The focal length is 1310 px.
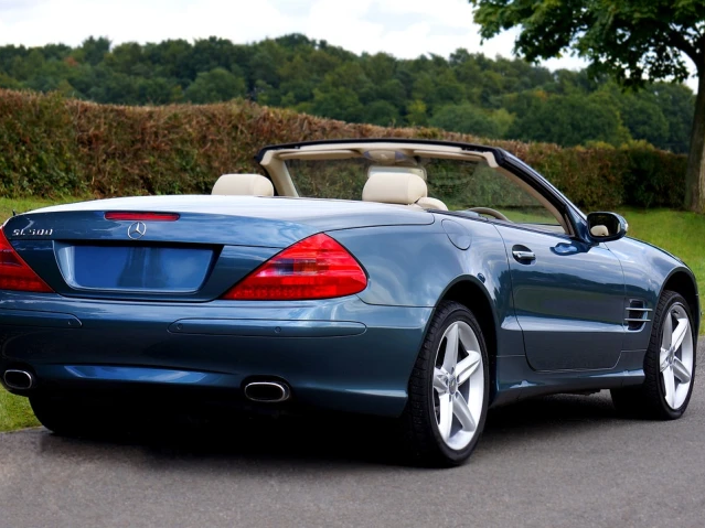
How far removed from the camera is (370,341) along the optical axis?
5.07 m

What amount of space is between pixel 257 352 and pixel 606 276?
8.73 feet

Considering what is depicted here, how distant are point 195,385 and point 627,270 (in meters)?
3.09

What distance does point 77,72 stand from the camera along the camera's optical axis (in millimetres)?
78424

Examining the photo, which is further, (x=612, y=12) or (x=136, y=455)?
(x=612, y=12)

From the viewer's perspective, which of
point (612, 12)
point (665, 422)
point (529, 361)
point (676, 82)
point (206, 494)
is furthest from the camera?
point (676, 82)

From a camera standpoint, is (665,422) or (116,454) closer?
(116,454)

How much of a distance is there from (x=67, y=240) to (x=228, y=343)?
2.92 feet

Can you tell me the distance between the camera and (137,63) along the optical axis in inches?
3102

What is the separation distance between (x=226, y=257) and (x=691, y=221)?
29237mm

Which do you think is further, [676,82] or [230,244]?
[676,82]

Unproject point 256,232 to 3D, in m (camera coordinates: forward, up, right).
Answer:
(5.07, 0.12, -0.37)

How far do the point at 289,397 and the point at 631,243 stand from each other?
125 inches

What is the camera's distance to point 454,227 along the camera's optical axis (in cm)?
569

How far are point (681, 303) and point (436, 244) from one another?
9.50 ft

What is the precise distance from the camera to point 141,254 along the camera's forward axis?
5181 mm

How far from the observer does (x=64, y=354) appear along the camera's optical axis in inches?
204

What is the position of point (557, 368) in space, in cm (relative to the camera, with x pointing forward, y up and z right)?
(650, -52, 101)

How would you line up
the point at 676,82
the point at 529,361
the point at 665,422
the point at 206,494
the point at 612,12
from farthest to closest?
the point at 676,82, the point at 612,12, the point at 665,422, the point at 529,361, the point at 206,494

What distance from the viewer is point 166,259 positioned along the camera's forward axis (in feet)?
16.9

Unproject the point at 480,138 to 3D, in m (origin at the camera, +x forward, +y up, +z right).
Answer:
(27.46, 2.63, 2.67)

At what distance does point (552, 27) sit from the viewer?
31391mm

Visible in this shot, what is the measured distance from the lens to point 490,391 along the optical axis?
19.5 ft
